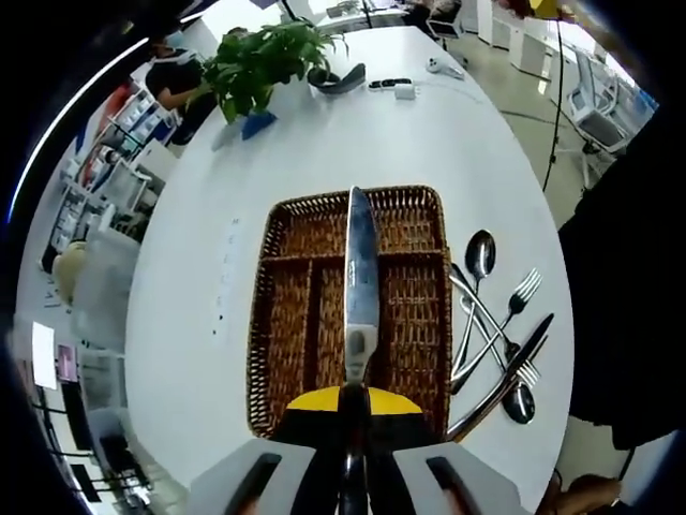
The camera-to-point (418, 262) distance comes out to 11 inches.
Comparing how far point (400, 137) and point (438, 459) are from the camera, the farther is point (400, 137).
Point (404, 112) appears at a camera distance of 16 inches.
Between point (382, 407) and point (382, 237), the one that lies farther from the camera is point (382, 237).
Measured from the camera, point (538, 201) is 11 inches away.
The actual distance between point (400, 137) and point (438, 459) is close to 18 inches.
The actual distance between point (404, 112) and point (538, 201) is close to 13 inches.
